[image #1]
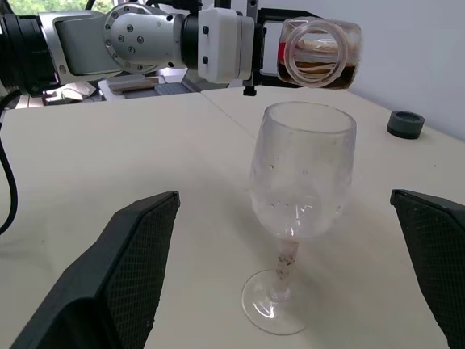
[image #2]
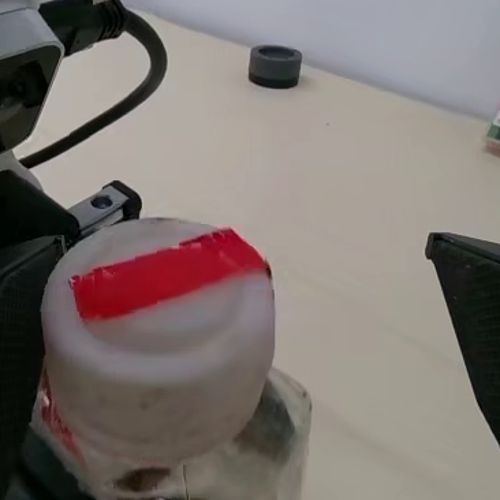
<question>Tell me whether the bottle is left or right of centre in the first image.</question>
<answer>Right.</answer>
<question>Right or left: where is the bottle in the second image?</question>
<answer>Left.</answer>
